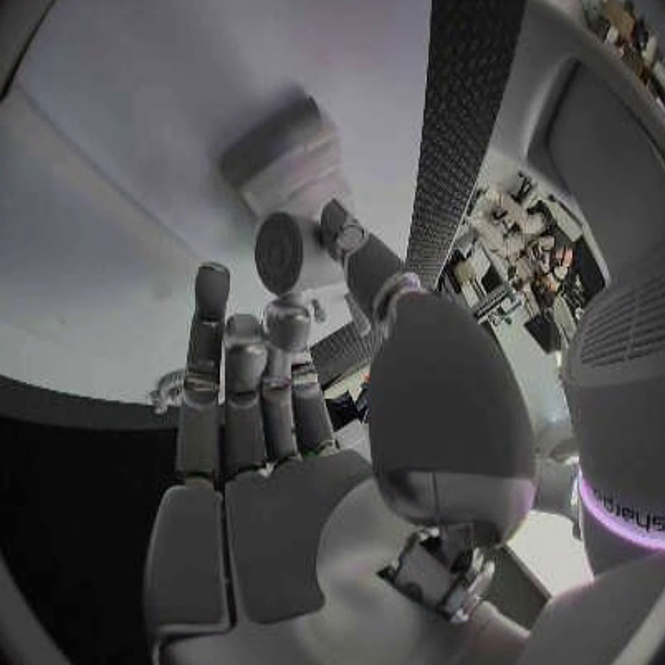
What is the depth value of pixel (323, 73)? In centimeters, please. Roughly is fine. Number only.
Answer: 7
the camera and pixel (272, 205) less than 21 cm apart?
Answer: yep
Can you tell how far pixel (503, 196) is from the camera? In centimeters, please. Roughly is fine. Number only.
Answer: 148
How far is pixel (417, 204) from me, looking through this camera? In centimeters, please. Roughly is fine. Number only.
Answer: 19
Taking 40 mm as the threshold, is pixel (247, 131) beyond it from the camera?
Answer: yep
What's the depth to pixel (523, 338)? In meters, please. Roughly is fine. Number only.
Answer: 2.44
